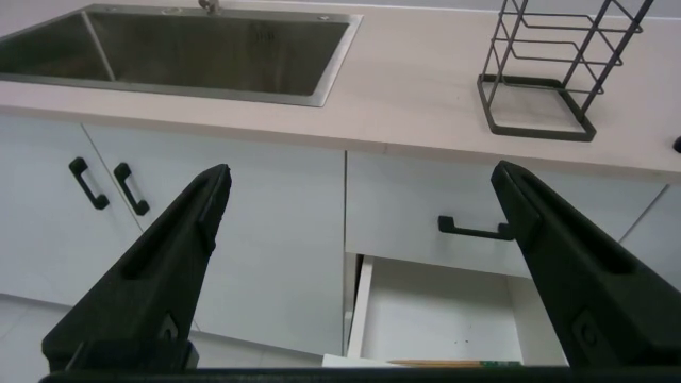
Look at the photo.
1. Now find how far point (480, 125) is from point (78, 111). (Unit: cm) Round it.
51 centimeters
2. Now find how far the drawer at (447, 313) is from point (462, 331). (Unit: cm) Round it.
4 centimeters
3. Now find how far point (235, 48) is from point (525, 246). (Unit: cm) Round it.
84 centimeters
